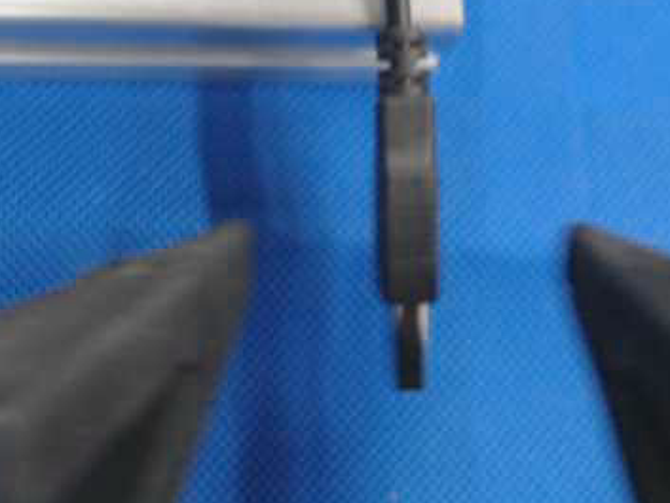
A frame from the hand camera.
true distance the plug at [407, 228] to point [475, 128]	4 centimeters
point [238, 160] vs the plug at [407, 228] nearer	the plug at [407, 228]
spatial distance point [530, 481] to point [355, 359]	3 centimeters
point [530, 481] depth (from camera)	19 centimeters
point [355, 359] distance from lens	19 centimeters
